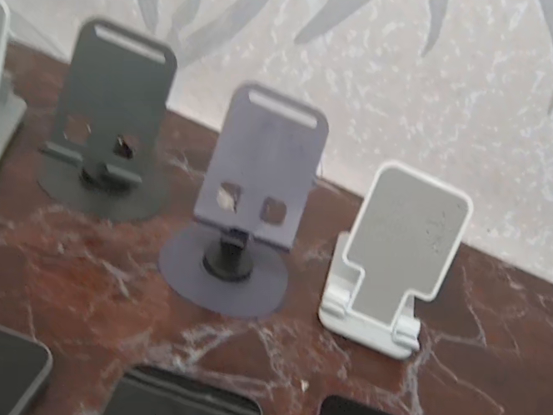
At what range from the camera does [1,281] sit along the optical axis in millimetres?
313

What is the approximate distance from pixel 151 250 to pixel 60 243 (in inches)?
2.07

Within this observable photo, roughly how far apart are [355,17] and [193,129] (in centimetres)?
17.1

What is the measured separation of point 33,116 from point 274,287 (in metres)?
0.22

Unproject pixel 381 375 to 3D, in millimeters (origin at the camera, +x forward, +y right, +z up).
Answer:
(342, 67, -99)

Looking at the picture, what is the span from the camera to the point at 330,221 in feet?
1.53

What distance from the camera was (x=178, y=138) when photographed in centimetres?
49.3

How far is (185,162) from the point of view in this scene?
1.532ft

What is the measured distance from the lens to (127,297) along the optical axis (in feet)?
1.08

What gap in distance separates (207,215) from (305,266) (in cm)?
10.5

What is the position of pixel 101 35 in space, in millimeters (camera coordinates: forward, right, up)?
(357, -101, 95)

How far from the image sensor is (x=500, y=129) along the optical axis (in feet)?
1.68

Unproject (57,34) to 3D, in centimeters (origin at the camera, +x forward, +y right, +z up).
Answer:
(57.6, -20.3, 15.2)

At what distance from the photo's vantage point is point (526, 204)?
0.53 meters

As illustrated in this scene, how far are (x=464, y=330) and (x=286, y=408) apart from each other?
17.2cm

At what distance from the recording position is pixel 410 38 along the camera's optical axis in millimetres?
501

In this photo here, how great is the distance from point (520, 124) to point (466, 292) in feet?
0.55

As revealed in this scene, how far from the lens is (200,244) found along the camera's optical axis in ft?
1.27
